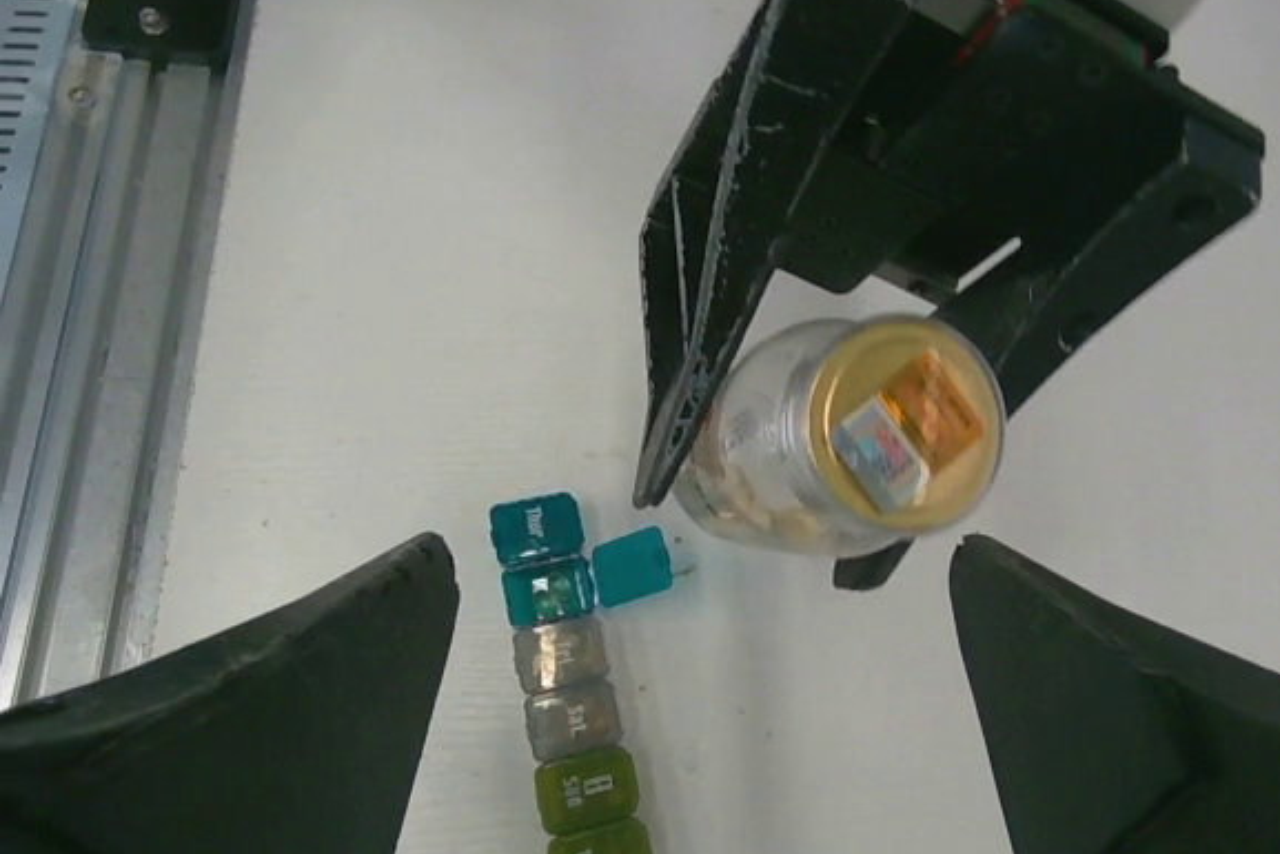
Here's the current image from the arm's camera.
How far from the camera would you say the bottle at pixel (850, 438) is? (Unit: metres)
About 0.148 m
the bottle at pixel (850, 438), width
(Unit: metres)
About 0.044 m
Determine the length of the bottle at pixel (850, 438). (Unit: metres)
About 0.063 m
